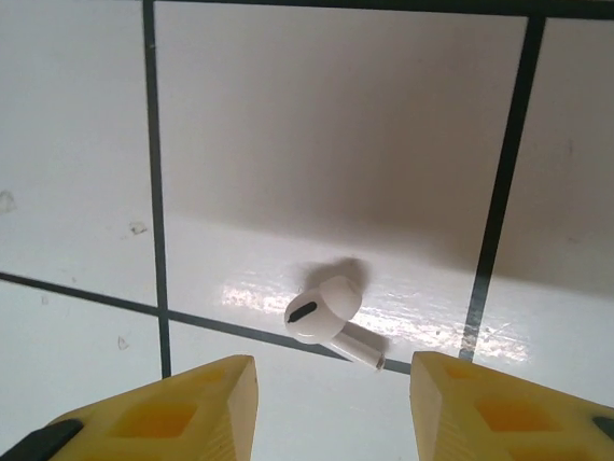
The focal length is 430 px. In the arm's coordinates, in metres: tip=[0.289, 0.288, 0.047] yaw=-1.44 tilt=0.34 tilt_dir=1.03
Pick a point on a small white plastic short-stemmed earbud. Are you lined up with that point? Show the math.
Small white plastic short-stemmed earbud: at (318, 316)
Going straight down, the gripper lands at: (362, 310)
Error right in the image ≈ -0.011 m
Error up in the image ≈ 0.000 m
Image right, in the arm's axes = (cos(yaw), sin(yaw)) = (cos(-1.44), sin(-1.44)) = (0.130, -0.991)
Image up, in the arm's axes = (-sin(yaw), cos(yaw)) = (0.991, 0.130)
Move = error right × image right + error up × image up = -0.011 × (0.130, -0.991) + 0.000 × (0.991, 0.130) = (-0.001, 0.011) m
New position = tip + move = (0.289, 0.288) + (-0.001, 0.011) = (0.288, 0.299) m
Distance to move = √((-0.001)² + 0.011²) = 0.011 m
Lined up (within 0.02 m)? 0.011 < 0.02, so yes
